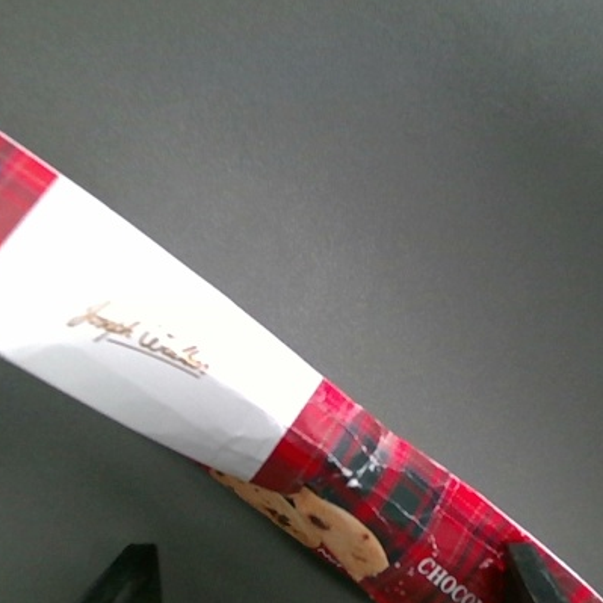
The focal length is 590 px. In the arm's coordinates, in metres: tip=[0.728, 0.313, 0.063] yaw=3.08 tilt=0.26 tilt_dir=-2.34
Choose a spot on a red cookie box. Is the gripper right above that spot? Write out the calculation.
Red cookie box: pixel (153, 334)
Where the gripper would land: (324, 544)
Offset right in the image ≈ -0.039 m
Offset up in the image ≈ 0.056 m
Image right, in the arm's axes = (cos(yaw), sin(yaw)) = (cos(3.08), sin(3.08)) = (-0.998, 0.062)
Image up, in the arm's axes = (-sin(yaw), cos(yaw)) = (-0.062, -0.998)
Move = offset right × image right + offset up × image up = -0.039 × (-0.998, 0.062) + 0.056 × (-0.062, -0.998) = (0.035, -0.058) m
New position = tip + move = (0.728, 0.313) + (0.035, -0.058) = (0.763, 0.255) m
Distance to move = √(0.035² + (-0.058)²) = 0.068 m
Lined up (within 0.02 m)? 0.068 ≥ 0.02, so no
